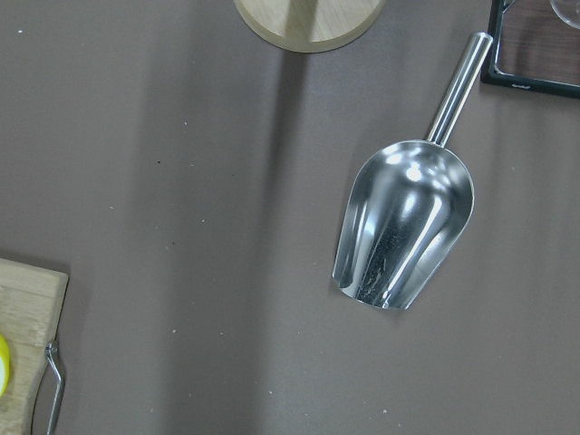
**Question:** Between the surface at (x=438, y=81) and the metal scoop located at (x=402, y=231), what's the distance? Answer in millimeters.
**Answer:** ~148 mm.

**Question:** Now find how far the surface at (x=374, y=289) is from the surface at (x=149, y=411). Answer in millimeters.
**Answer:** ~231 mm.

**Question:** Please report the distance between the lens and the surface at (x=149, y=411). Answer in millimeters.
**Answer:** ~380 mm.

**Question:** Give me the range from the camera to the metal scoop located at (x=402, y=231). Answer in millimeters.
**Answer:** ~355 mm.

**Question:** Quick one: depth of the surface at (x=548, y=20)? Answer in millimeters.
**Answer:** ~380 mm.

